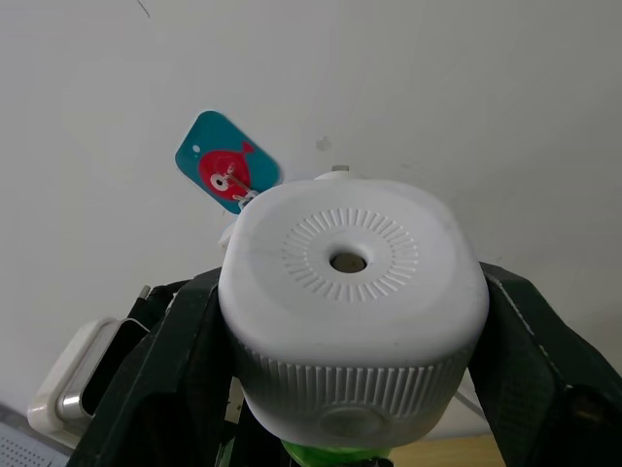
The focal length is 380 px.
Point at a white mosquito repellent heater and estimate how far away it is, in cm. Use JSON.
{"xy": [353, 292], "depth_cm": 7.6}
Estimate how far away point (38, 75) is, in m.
0.32
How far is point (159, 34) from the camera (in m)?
0.27
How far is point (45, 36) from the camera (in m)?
0.30
